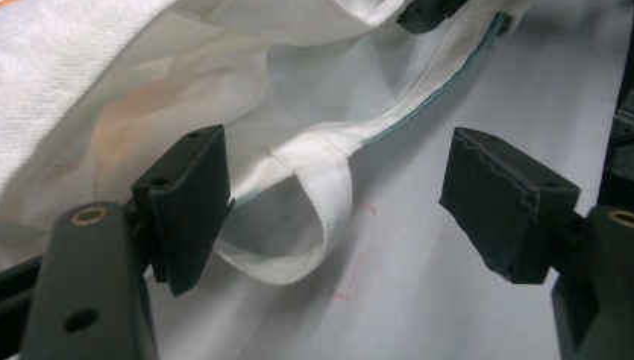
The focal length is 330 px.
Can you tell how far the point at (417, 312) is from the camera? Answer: 5.5 inches
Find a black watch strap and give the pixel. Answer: no black watch strap in this image
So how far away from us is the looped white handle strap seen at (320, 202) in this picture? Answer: 4.6 inches
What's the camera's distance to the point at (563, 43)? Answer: 9.1 inches
